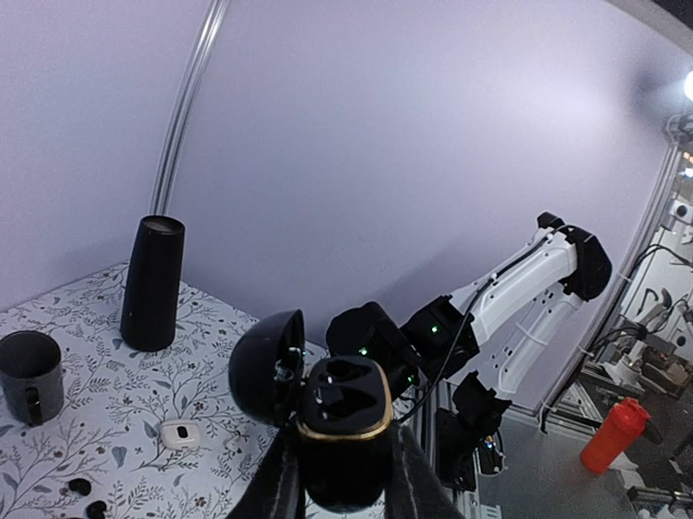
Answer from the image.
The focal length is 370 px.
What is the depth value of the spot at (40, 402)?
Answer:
Approximately 12.1in.
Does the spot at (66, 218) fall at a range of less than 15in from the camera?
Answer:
nope
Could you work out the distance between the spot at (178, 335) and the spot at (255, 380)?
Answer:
The distance is about 24.0in.
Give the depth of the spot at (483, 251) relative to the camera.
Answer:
Maybe 27.1in.
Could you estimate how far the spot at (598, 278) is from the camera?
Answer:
Estimated at 16.8in.
